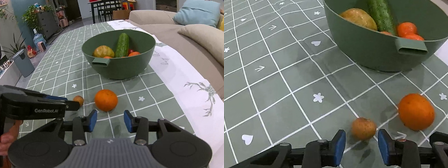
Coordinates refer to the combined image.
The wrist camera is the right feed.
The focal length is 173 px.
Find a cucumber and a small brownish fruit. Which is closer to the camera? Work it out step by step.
Cucumber: pixel (381, 9), depth ≈ 25.7 cm
Small brownish fruit: pixel (363, 128), depth ≈ 16.2 cm
Comparison: 16.2 < 25.7
Closer: small brownish fruit
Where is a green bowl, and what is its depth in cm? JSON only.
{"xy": [383, 54], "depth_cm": 18.7}
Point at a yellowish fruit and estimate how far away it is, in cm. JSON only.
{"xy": [359, 18], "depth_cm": 22.2}
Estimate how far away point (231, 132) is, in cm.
15.6
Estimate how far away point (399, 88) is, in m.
0.230
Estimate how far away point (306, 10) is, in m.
0.321
